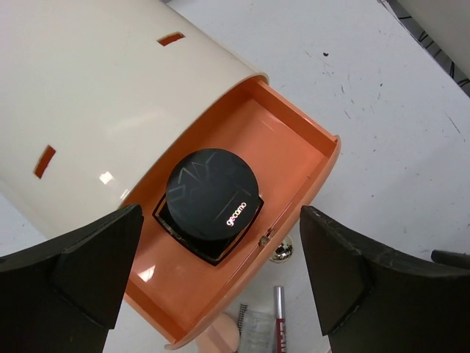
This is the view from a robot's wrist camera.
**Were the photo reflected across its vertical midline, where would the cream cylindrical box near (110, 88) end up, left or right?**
right

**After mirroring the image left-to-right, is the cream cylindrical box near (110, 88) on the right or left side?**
right

